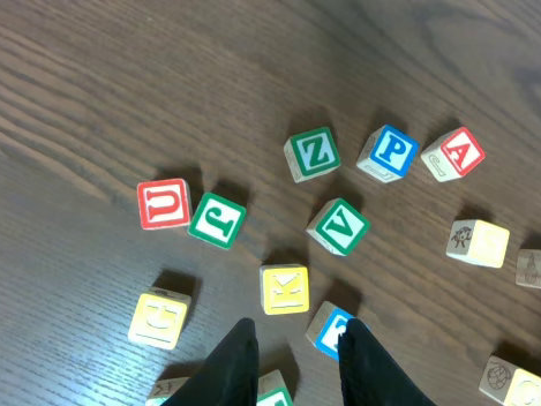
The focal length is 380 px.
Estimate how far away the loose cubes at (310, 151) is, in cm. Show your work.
Real size ≈ 3.2 cm
Opposite edges: (304, 131), (318, 176)
Apparent size = √((318 − 304)² + (176 − 131)²) = 47 px
Distance from the camera = focal length × real size / apparent size = 380 × 3.2 / 47 = 25.9 cm
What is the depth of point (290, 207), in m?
0.29
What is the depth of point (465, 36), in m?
0.33
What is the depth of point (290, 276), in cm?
25.3
